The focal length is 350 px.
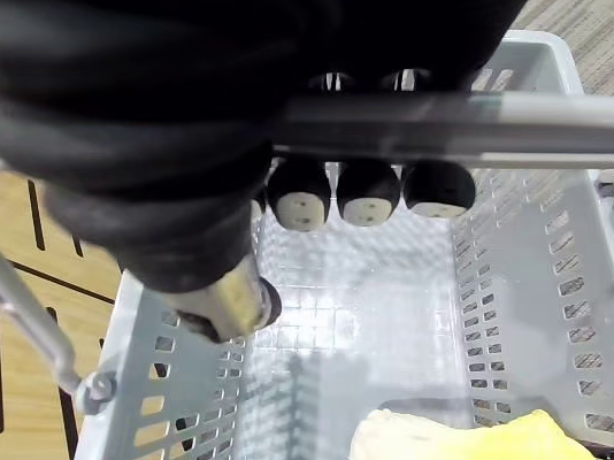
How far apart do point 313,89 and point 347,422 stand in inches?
12.76

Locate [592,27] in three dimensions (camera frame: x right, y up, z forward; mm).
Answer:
(594, 422, 734)

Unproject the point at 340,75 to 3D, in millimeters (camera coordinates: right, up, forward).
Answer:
(7, 34, 77)

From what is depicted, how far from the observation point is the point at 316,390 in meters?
0.333

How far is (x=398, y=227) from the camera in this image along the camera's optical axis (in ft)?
1.300

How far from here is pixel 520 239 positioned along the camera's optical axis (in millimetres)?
260

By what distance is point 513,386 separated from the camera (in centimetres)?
25.8

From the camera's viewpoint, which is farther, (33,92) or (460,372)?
(460,372)

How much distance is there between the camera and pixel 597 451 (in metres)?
0.178

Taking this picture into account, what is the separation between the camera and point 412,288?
0.370 metres

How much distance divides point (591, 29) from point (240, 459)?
0.997 metres

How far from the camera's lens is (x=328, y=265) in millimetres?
381

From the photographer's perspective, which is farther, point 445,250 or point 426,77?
point 445,250

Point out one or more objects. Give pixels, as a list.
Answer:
- pale grey plastic basket [521, 283]

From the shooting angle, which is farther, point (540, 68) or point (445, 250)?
point (445, 250)

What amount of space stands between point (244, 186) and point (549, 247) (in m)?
0.237

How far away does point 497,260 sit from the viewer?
292mm

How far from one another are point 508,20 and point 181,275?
7.8 cm
